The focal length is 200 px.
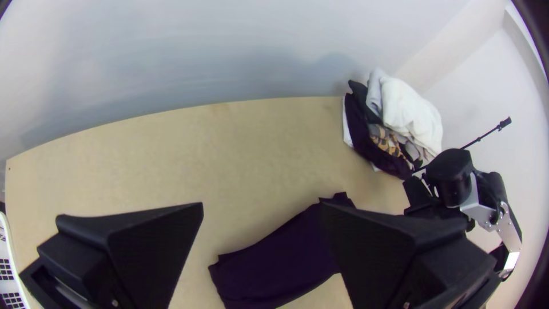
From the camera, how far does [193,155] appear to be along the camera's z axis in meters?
0.348

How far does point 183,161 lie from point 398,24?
0.795m

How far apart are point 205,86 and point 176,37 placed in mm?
187

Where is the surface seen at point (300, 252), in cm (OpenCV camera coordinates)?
(7.4, 17.5, 33.5)

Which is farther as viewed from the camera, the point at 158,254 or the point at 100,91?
the point at 100,91

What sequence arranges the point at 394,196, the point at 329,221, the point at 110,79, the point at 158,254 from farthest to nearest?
the point at 394,196
the point at 110,79
the point at 329,221
the point at 158,254

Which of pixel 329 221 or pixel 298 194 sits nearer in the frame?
pixel 329 221

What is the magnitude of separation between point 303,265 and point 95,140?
1.521 ft

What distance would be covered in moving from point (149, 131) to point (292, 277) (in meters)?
0.378

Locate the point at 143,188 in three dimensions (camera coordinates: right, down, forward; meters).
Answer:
(-0.200, 0.052, 0.293)

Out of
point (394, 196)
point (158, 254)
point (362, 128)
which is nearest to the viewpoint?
point (158, 254)

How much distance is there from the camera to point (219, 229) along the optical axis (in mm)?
315

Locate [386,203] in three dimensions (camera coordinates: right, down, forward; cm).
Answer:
(37.2, 13.4, 49.0)

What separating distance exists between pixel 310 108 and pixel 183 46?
0.358 meters

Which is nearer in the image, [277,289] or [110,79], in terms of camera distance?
[277,289]

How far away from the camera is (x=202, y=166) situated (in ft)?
1.139

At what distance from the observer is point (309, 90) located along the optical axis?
0.717 m

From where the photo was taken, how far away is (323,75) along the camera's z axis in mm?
658

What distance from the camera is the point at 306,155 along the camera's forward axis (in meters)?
0.442

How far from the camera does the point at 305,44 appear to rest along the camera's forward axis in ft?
1.586

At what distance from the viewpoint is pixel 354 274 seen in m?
0.068

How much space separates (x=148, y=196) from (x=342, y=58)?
0.697m

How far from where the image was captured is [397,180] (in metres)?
0.554
